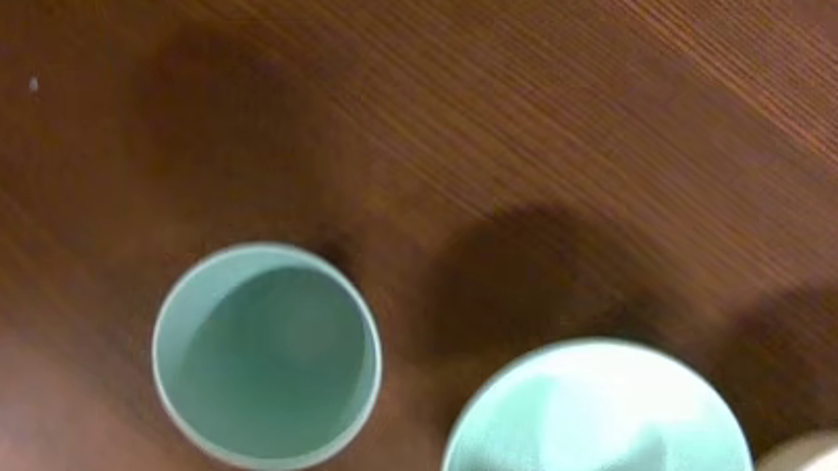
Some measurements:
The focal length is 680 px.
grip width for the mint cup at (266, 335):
81 mm
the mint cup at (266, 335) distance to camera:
312 mm
